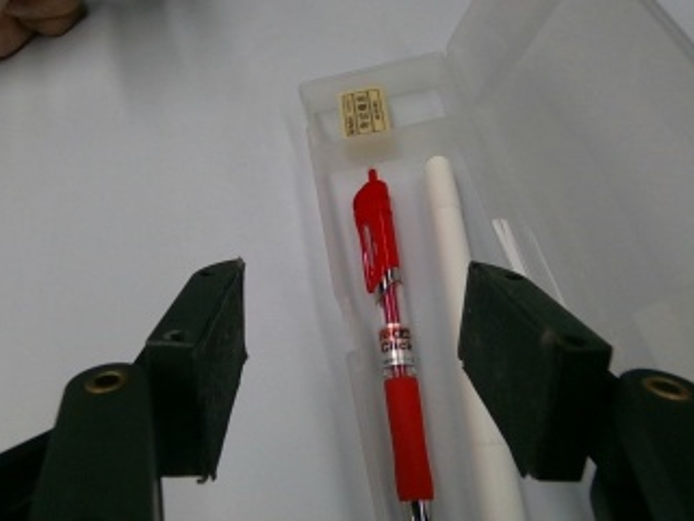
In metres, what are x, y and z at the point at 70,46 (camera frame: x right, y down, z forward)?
(-0.187, -0.145, 0.303)

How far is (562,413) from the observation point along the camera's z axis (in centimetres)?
7.3

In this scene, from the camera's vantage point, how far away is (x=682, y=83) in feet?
0.412

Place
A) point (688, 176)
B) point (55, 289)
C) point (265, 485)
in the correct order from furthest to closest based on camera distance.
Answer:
point (55, 289), point (265, 485), point (688, 176)

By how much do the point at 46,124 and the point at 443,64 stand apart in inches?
9.06

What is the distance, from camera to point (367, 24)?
0.275 metres

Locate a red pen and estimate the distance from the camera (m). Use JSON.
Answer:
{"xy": [391, 326], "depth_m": 0.172}

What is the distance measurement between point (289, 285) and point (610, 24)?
0.459 ft

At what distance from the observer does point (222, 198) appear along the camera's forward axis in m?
0.225

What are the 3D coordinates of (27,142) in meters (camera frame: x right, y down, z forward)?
(-0.189, -0.070, 0.263)

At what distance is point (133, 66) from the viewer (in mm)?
284

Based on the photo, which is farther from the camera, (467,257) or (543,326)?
(467,257)

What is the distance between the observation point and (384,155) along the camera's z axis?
226mm

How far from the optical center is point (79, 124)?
10.38 inches

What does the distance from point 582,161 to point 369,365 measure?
0.330ft

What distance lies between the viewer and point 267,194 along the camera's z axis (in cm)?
22.3

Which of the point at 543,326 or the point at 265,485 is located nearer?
the point at 543,326

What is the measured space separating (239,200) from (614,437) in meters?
0.185
